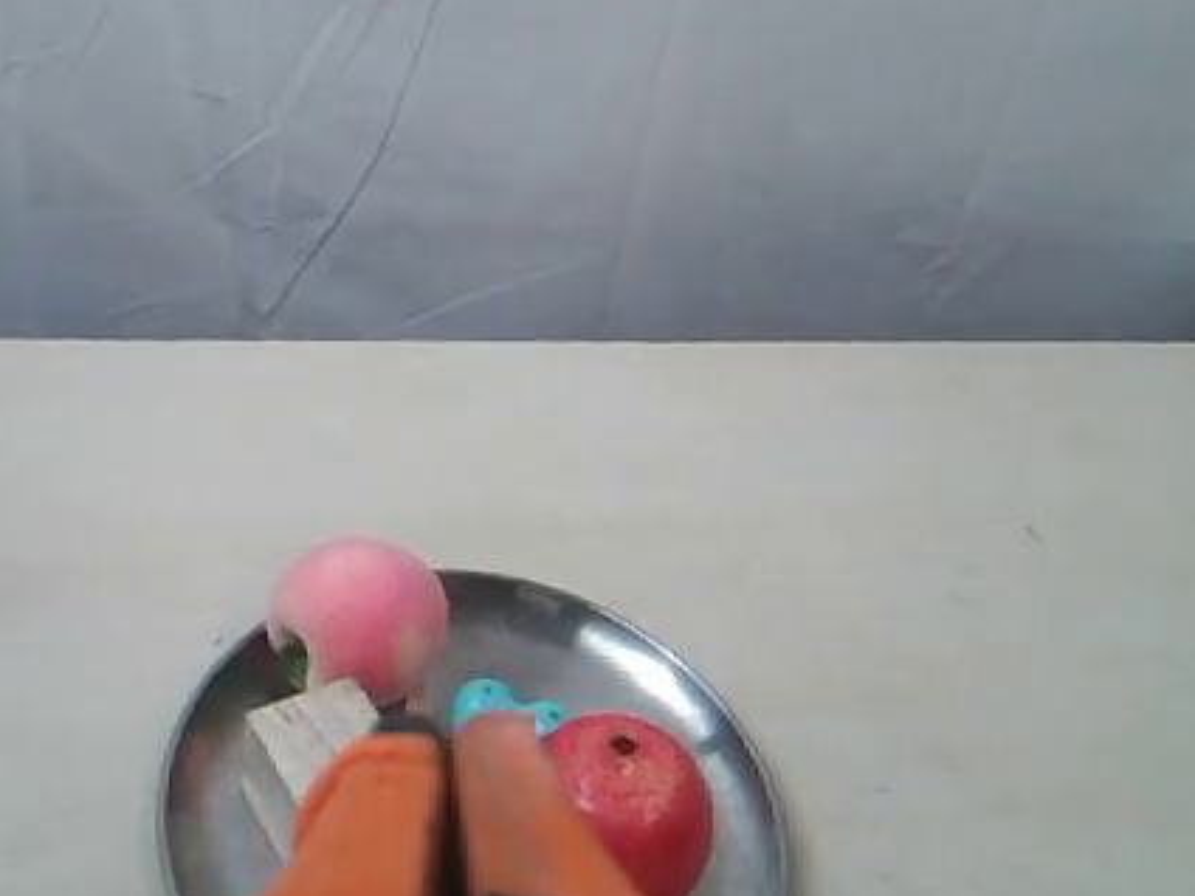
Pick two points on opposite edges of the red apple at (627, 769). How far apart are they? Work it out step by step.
Actual size ≈ 7.4 cm
Edges: (587, 713), (701, 874)
Apparent size = √((701 - 587)² + (874 - 713)²) = 197 px
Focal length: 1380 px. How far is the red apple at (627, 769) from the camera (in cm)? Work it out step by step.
Distance = focal length × actual size / apparent size = 1380 × 7.4 / 197 = 51.8 cm
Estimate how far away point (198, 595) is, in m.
0.670
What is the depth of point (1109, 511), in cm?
81.6
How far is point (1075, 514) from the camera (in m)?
0.809
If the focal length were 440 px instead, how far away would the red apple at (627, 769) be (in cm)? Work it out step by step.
Distance = focal length × actual size / apparent size = 440 × 7.4 / 197 = 16.5 cm
